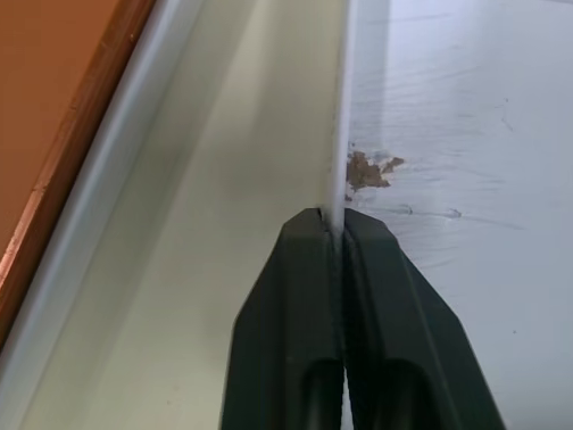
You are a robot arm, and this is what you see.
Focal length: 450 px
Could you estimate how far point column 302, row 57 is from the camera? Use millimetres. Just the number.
119

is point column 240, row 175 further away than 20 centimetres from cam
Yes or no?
No

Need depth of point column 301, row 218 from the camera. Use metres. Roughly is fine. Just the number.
0.09

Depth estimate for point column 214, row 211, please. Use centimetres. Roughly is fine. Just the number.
12

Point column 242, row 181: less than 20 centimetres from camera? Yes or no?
Yes

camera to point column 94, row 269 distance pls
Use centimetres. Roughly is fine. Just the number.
11

